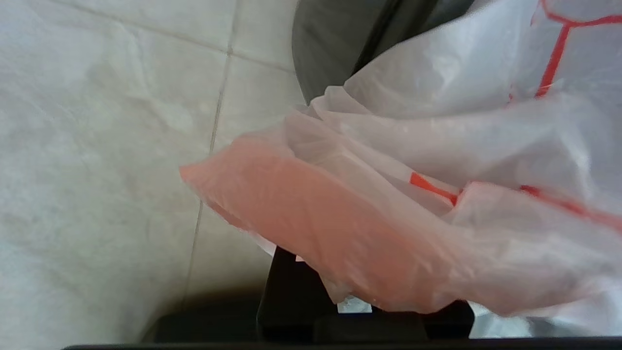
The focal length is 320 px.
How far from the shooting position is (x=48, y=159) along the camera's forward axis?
37.5 cm

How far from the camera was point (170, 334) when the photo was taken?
461mm

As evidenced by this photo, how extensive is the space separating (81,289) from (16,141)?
0.847ft

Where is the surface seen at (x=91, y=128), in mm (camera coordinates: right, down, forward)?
(-251, -60, 361)

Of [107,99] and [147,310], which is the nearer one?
[107,99]

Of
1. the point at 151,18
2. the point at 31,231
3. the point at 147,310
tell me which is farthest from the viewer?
the point at 147,310

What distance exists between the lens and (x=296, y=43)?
344 millimetres

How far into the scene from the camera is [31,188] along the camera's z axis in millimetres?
391

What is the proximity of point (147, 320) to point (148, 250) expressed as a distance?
0.565ft

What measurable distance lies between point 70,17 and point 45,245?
317mm

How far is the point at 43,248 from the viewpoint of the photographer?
1.453 ft

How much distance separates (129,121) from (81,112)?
49 mm

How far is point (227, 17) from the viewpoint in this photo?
32.2cm

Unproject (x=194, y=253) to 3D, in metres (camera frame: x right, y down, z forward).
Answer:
(-0.178, 0.112, 0.484)

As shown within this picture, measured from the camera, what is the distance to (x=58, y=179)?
390 mm

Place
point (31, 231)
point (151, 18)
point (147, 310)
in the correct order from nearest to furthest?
point (151, 18) < point (31, 231) < point (147, 310)

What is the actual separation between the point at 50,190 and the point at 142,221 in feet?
0.37

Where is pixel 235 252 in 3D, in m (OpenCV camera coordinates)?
(-0.116, 0.112, 0.494)

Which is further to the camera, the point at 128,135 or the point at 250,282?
the point at 250,282

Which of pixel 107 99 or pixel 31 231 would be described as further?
pixel 31 231

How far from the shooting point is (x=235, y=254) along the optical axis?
497 mm

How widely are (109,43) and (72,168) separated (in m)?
0.17

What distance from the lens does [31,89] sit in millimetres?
328
